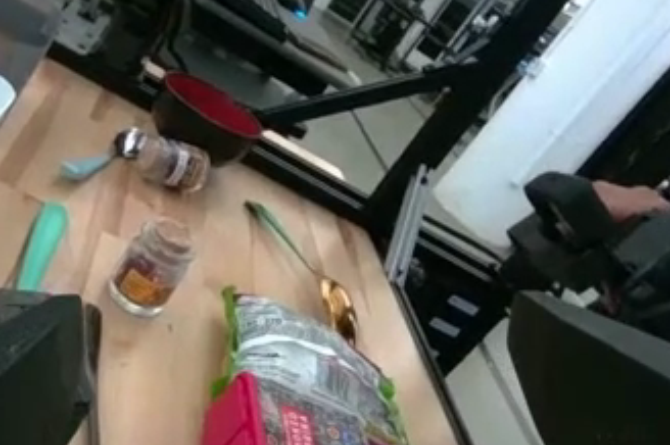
> What's the minimum gripper opening that fits around the small spice bottle near (148, 272)?
[a] 2.4 centimeters
[b] 1.5 centimeters
[c] 4.0 centimeters
[d] 0.9 centimeters
c
> how big is the small spice bottle near (148, 272) lengthwise
[a] 6.7 centimeters
[b] 3.2 centimeters
a
